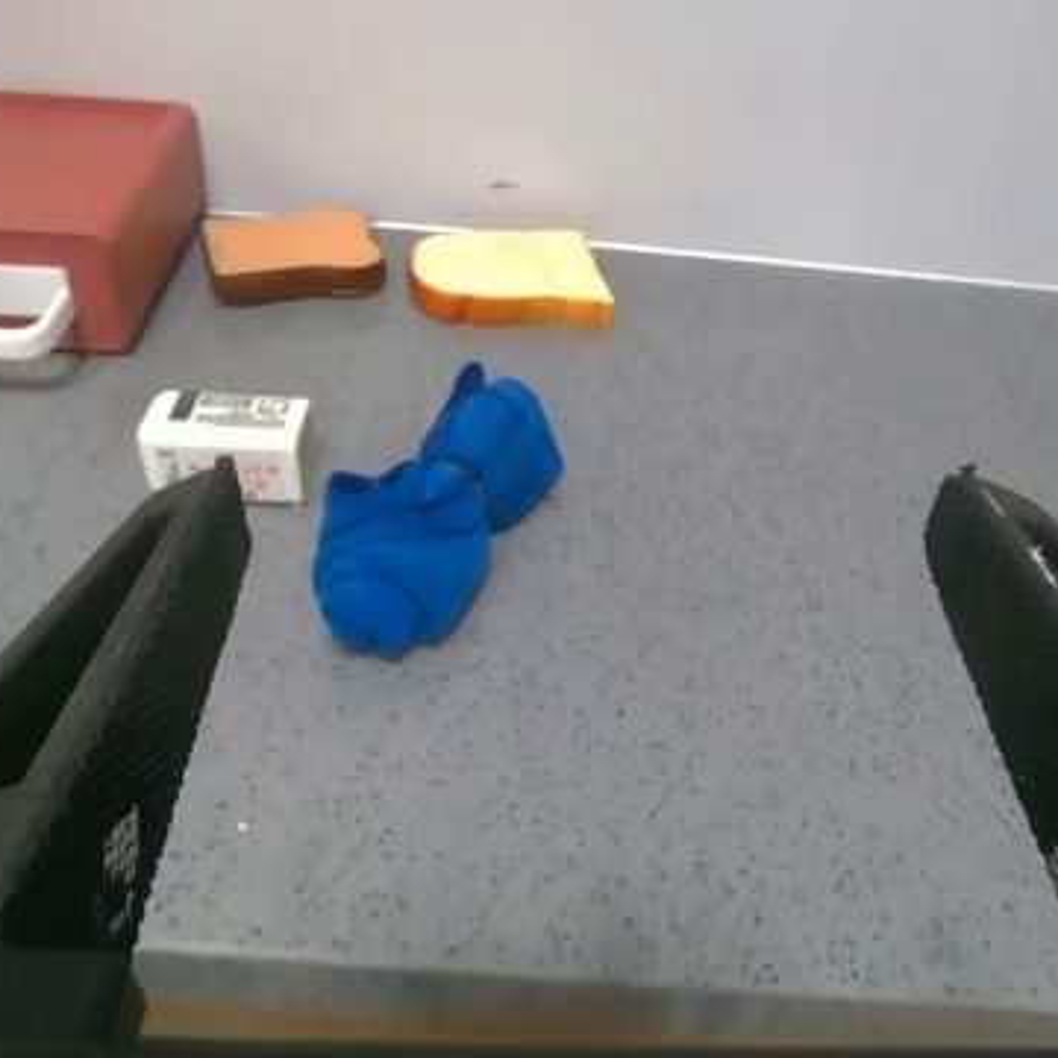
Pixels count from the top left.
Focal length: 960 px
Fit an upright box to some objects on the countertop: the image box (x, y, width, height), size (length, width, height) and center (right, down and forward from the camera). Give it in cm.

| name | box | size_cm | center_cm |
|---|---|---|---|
| blue cloth | [314, 461, 177, 197] | [8.2, 6.6, 6.1] | [-5.6, 1.7, 41.8] |

